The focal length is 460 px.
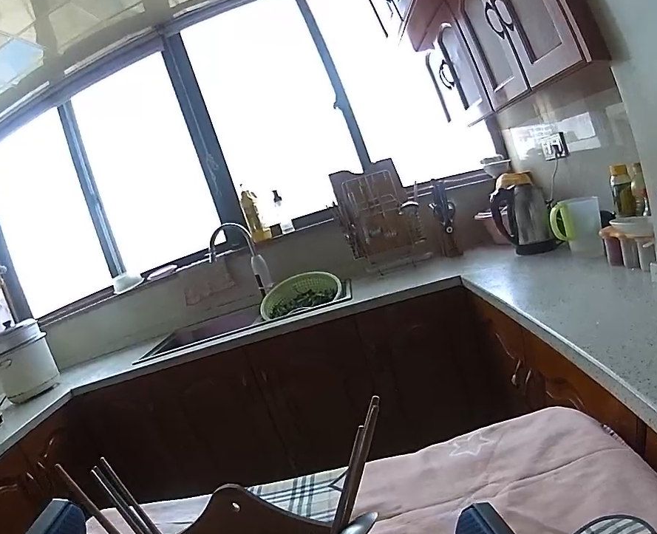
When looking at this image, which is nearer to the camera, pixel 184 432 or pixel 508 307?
pixel 508 307

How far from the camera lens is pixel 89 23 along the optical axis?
5.133 feet

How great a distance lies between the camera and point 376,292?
135.7 centimetres

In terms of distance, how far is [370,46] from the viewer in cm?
187.4

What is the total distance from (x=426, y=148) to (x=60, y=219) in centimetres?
173.0

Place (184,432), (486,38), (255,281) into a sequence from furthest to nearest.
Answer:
(255,281)
(184,432)
(486,38)

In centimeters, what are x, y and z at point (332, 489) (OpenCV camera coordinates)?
(0.9, 26.4, 50.0)

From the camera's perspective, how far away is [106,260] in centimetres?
197.2

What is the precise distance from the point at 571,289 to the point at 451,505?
61.3 centimetres

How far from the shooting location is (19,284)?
197.1 cm

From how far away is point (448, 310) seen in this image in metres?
1.283

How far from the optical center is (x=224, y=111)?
190.1 cm

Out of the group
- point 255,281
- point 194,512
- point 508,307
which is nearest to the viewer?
point 194,512

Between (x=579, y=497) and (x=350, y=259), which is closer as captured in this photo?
(x=579, y=497)

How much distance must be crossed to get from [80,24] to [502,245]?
6.213ft

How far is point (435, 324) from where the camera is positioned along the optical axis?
4.228 feet

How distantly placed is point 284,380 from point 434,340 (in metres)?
0.462

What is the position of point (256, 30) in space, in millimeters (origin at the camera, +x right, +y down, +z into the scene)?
(-279, -1100, 1868)

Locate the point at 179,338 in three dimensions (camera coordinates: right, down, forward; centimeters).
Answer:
(-54.8, 25.6, 160.7)

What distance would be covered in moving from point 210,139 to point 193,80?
0.999 feet

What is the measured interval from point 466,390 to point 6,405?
169.2cm

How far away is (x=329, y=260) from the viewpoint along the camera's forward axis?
1801mm

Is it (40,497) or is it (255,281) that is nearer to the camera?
(40,497)
